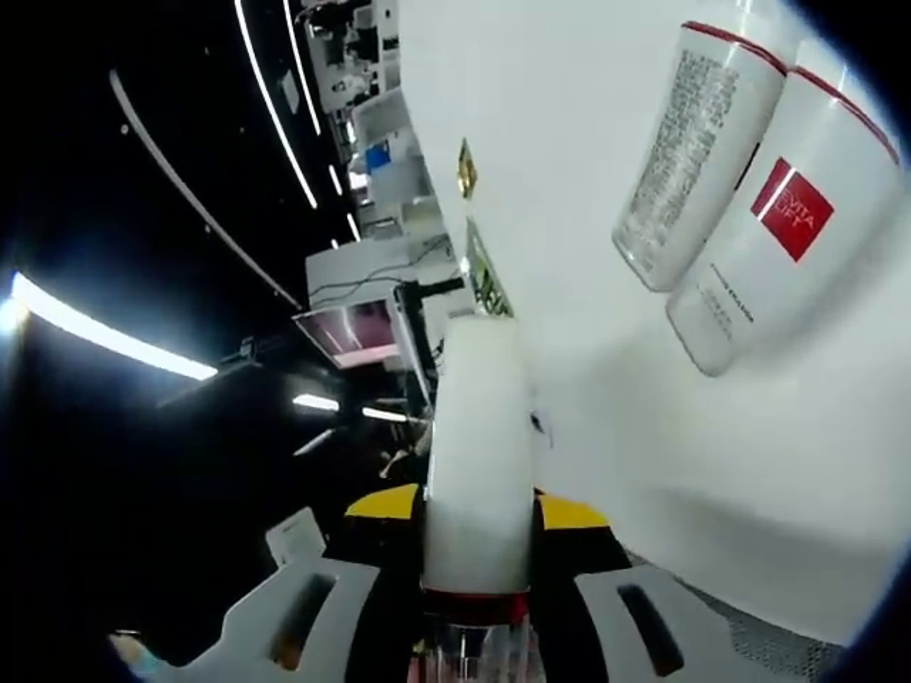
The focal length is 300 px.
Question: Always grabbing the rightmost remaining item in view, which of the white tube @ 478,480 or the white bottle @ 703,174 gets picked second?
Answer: The white tube.

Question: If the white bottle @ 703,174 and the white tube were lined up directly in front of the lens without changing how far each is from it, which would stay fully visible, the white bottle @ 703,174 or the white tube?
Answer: The white bottle.

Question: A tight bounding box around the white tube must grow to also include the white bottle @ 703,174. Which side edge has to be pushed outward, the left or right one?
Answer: Right.

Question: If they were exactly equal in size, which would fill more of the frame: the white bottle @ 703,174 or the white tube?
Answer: The white bottle.

